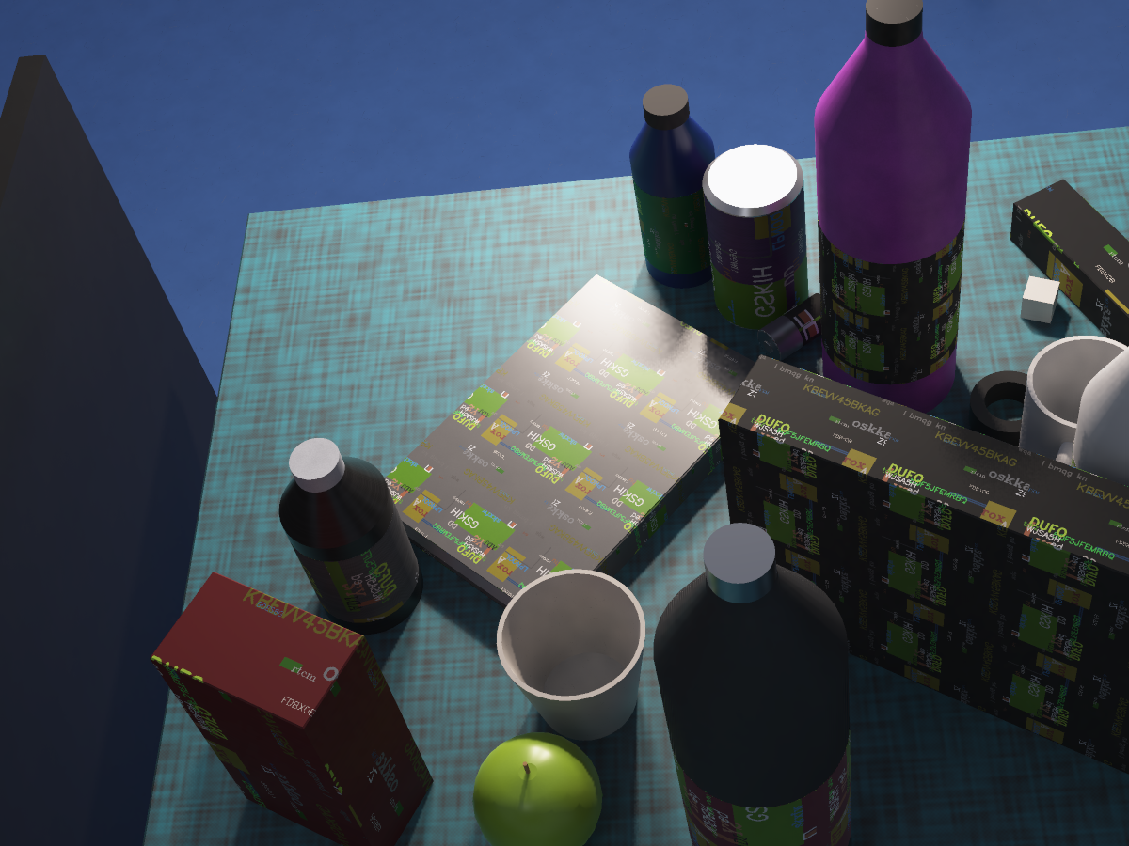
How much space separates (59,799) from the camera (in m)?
1.13

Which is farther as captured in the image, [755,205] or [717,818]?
[755,205]

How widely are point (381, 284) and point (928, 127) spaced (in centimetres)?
47.7

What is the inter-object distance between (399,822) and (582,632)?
15.7 centimetres

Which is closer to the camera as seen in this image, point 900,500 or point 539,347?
point 900,500

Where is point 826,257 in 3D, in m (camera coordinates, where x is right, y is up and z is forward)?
(0.160, 0.101, 1.021)

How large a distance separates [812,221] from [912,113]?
12.42 inches

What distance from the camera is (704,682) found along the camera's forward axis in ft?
2.40

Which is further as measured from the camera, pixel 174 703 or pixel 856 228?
pixel 174 703

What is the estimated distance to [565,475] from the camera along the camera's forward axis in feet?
3.57

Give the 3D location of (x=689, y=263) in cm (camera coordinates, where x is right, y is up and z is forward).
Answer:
(8.8, 11.3, 118.5)

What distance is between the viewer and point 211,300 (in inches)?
98.28

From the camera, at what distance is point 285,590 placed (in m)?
1.10

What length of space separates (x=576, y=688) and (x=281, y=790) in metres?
0.19

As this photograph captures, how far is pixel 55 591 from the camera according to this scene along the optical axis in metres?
1.15

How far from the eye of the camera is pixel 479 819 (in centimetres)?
93.2

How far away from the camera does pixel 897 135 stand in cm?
91.7
